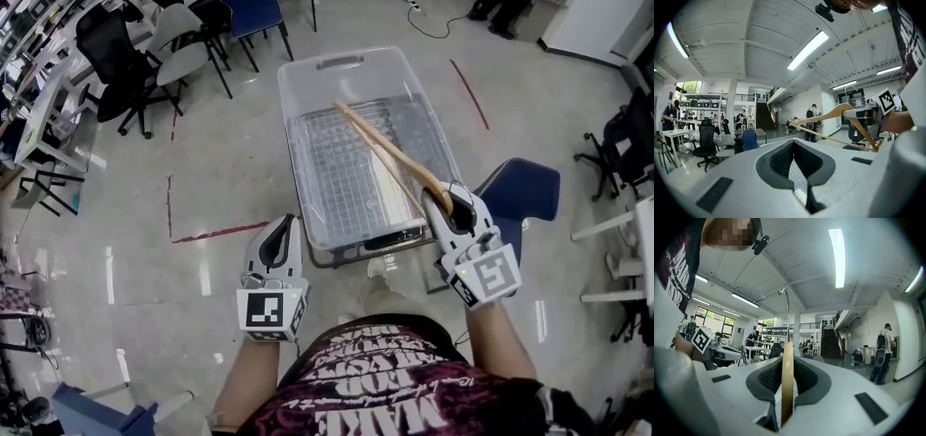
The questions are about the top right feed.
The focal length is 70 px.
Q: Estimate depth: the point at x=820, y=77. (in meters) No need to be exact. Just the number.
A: 2.59
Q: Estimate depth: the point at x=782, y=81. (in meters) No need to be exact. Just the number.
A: 2.92
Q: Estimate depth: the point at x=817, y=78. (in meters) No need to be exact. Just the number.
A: 2.64
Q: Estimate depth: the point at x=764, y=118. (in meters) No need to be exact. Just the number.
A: 4.90
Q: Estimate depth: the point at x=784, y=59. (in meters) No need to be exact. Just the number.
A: 1.64
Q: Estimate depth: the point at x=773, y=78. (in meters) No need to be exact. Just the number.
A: 2.66
